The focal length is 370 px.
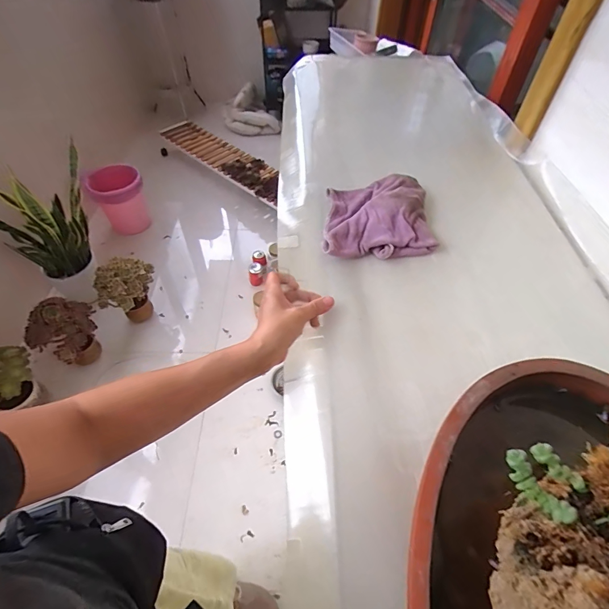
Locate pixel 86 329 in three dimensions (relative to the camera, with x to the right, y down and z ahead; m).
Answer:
(-0.749, 0.087, 1.284)

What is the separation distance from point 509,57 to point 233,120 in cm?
191.9

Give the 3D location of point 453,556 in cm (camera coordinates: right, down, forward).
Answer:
(12.1, 20.4, 30.3)

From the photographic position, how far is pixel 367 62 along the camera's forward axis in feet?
3.735

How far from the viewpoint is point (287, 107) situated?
0.951 meters

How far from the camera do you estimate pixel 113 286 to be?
54.75 inches

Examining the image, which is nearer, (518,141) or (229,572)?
(518,141)

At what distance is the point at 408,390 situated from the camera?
453 mm

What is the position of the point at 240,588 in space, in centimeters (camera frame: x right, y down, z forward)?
(-17.5, 77.9, 102.6)

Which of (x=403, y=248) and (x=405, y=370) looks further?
(x=403, y=248)

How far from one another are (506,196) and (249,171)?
1617 mm

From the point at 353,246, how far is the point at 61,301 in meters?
1.153

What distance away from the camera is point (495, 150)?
81.5 cm

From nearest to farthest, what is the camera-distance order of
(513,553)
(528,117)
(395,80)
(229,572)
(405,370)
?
(513,553)
(405,370)
(528,117)
(229,572)
(395,80)

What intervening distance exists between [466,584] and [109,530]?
0.380 metres

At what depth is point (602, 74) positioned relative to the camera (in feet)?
1.832

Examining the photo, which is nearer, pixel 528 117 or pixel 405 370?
pixel 405 370

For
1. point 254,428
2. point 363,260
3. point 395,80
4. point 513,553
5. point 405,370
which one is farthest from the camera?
point 254,428

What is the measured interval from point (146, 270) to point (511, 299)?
1311 mm

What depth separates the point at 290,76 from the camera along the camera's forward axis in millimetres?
1084

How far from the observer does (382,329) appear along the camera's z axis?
19.94 inches

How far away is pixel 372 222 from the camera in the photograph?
583mm

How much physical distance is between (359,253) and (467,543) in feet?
1.246
